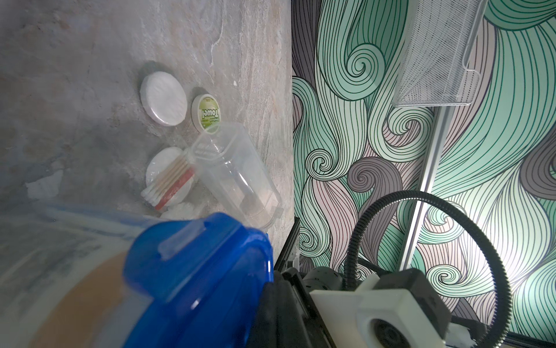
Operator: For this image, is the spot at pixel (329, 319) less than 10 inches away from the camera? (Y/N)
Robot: Y
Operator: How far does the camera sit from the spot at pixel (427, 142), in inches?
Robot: 22.8 inches
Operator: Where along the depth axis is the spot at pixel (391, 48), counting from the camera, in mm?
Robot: 531 millimetres
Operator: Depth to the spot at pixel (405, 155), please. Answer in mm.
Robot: 611 millimetres
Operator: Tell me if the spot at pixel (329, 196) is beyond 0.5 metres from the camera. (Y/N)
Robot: Y
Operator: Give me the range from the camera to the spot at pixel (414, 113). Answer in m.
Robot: 0.565 metres
